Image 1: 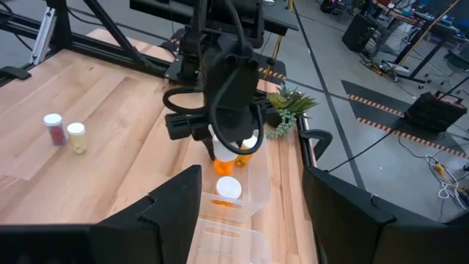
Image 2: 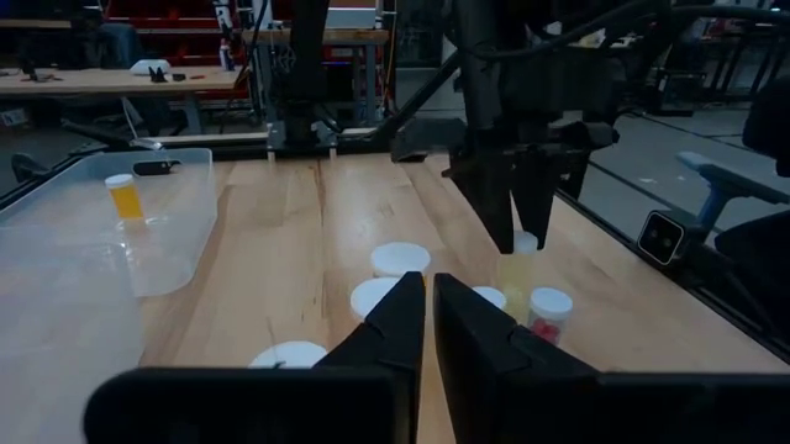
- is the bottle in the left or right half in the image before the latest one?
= left
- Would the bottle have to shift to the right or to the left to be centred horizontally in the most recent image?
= left
